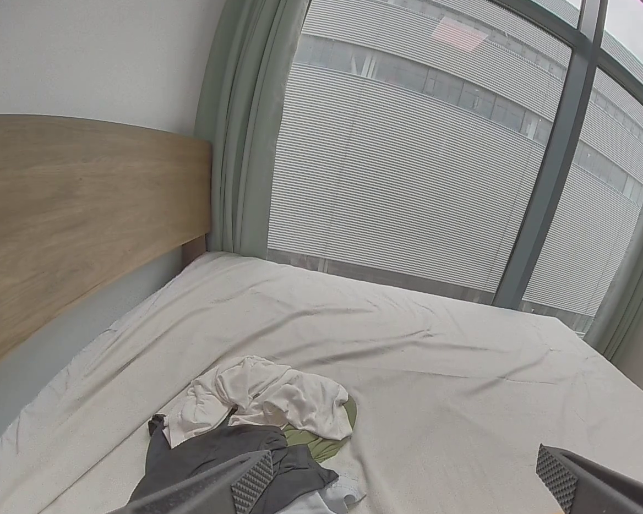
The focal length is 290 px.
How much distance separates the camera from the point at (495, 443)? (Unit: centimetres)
43.8 cm
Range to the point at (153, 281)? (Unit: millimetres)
1001 mm
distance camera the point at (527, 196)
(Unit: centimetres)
130.2 cm
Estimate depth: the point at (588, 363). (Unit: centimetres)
80.5 cm
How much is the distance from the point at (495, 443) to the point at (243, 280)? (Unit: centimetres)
96.0 cm
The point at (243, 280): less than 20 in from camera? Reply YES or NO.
NO
